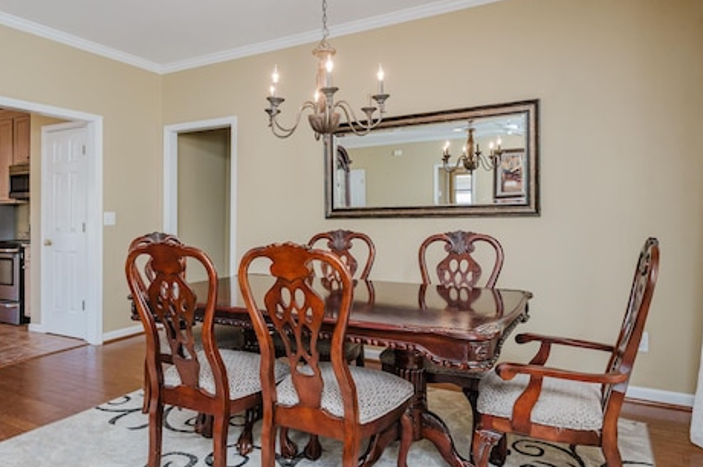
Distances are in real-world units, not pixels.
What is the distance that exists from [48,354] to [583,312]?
3932 mm

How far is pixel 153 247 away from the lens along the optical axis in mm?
1931

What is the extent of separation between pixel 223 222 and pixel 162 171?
3.66 ft

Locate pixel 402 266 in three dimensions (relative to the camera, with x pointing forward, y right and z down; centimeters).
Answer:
(386, 36, 24)

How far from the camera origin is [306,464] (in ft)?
7.63

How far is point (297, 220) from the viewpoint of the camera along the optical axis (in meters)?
4.28

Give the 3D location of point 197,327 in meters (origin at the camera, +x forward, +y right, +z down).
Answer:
(3.82, -1.15, 0.70)

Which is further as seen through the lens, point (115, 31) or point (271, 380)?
point (115, 31)

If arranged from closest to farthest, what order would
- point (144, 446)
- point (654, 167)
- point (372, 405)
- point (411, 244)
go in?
point (372, 405) < point (144, 446) < point (654, 167) < point (411, 244)

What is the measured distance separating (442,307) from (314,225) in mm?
2087

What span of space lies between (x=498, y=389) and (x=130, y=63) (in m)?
4.23

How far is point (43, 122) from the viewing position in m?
4.68

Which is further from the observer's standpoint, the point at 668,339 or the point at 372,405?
the point at 668,339

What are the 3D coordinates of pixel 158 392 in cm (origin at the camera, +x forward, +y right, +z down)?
(212, -80, 66)

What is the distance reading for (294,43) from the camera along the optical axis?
4233 millimetres

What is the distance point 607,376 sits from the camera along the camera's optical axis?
1803 mm

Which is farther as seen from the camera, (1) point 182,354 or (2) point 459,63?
(2) point 459,63

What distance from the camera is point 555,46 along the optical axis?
3.41 metres

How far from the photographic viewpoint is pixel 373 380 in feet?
6.93

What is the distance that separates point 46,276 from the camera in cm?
472

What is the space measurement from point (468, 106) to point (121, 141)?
3.02 m

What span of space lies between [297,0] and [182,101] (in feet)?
6.04

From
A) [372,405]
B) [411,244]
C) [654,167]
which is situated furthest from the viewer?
[411,244]
